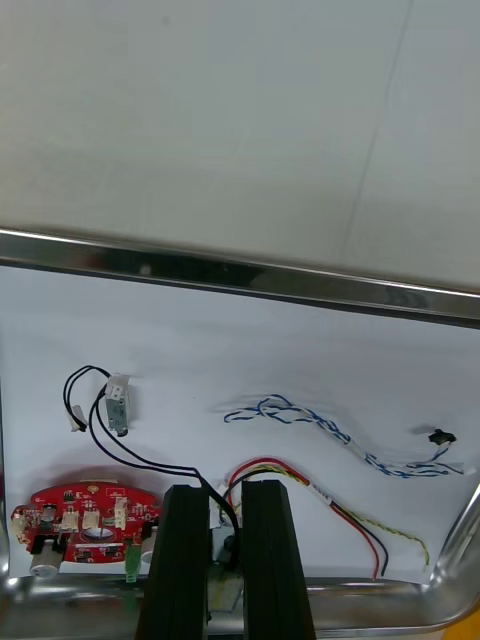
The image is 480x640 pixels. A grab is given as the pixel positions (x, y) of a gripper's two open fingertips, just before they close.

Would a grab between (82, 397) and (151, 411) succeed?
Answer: Yes

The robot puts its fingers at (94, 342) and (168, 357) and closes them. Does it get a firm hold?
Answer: No

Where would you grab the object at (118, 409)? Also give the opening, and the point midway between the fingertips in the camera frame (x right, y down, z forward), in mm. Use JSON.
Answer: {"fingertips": [[89, 413], [153, 403]], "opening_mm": 33, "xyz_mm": [-57, 51, 205]}

